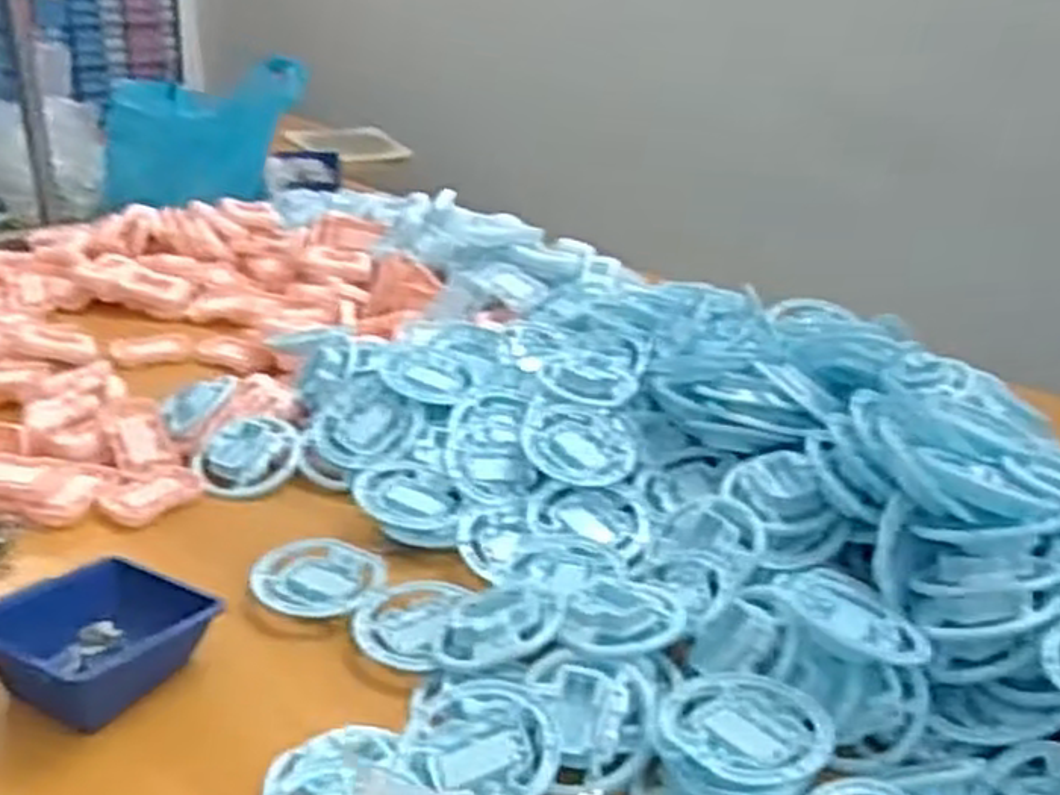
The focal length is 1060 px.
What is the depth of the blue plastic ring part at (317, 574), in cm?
88.4
